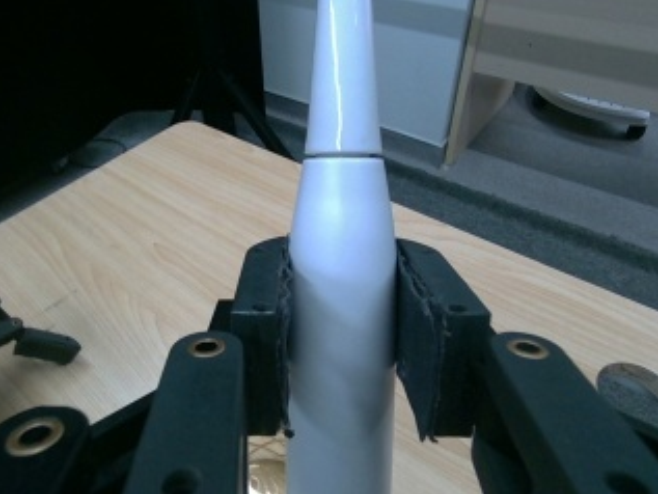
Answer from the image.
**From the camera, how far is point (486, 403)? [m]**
About 0.073 m from the camera.

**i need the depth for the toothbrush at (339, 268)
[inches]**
Depth: 3.5 in.

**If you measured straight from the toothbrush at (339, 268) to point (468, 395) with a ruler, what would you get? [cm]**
I get 3.2 cm.

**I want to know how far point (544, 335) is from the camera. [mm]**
It's roughly 347 mm from the lens.

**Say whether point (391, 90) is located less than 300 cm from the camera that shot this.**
yep

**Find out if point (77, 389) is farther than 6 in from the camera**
yep

